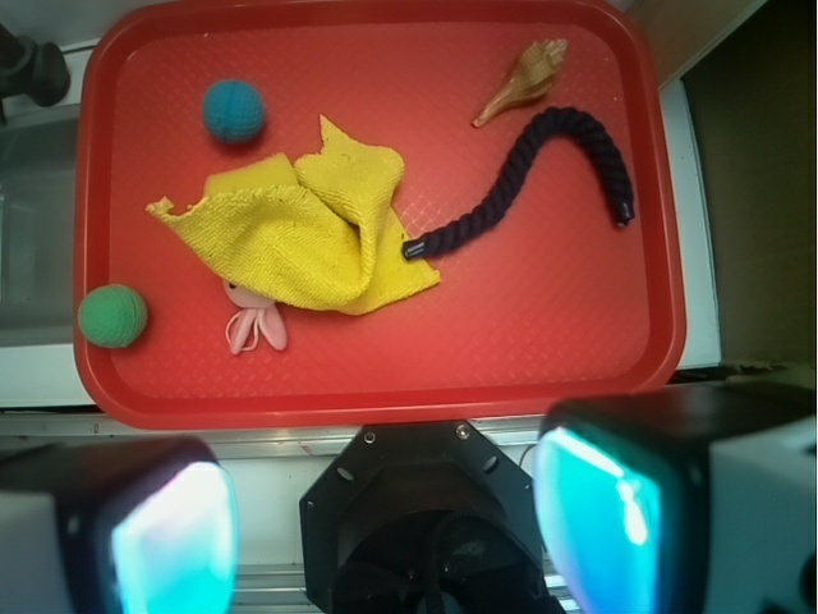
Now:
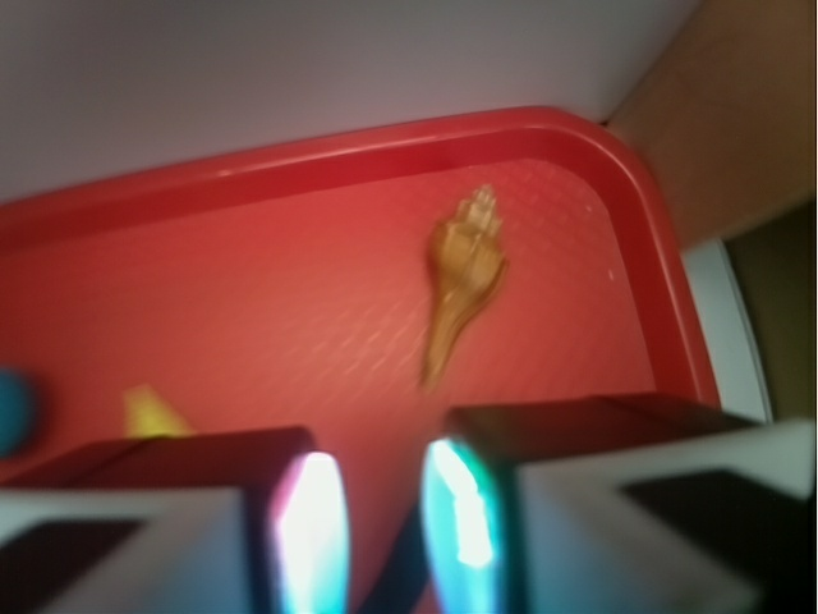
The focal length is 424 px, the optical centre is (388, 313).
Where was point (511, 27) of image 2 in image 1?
out of view
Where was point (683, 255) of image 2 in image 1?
[659, 91]
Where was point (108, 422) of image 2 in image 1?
[304, 132]
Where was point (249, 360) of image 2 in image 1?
[395, 108]
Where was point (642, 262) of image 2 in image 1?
[633, 91]
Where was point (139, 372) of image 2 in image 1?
[327, 106]
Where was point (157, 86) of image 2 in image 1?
out of view
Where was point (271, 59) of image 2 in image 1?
out of view
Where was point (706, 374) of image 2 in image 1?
[661, 153]
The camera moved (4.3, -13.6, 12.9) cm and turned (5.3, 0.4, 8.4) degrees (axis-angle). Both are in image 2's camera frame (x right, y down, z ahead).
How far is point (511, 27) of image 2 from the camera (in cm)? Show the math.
In image 1: out of view, so can't triangulate
Depth ≈ 14.6 cm
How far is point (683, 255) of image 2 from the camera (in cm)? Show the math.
In image 1: (659, 91)
Lens distortion: too large to triangulate
Depth ≈ 17.4 cm
